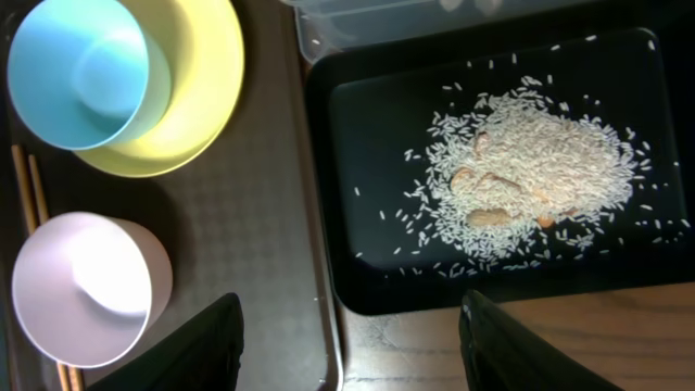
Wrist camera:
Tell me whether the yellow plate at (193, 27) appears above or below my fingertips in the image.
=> above
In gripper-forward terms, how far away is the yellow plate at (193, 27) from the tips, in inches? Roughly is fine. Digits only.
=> 10
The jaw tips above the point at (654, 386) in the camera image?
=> yes
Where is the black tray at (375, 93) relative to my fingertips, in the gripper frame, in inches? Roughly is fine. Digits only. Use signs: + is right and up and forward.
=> [1, 1, 9]
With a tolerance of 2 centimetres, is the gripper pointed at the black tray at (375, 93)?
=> no
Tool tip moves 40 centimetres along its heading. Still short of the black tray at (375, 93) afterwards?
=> no
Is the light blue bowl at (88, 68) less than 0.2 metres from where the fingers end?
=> no
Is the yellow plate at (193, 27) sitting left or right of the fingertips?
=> left
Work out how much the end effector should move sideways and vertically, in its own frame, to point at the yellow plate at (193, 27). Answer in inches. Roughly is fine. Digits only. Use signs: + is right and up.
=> [-5, 3]
